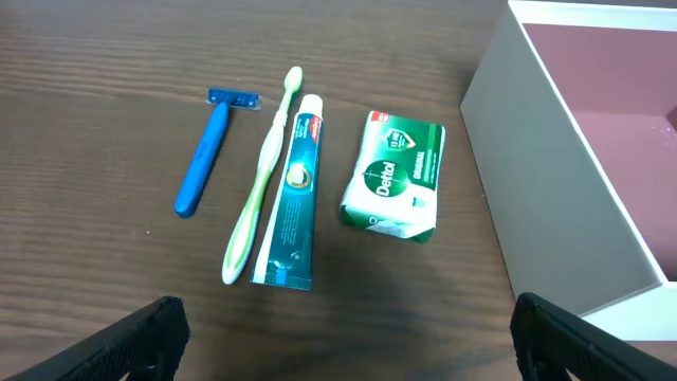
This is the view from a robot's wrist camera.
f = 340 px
For the soap seen at x=388, y=202, the width is 52 millimeters.
When the blue razor and the toothpaste tube seen at x=282, y=260 are compared by camera distance, the farther is the blue razor.
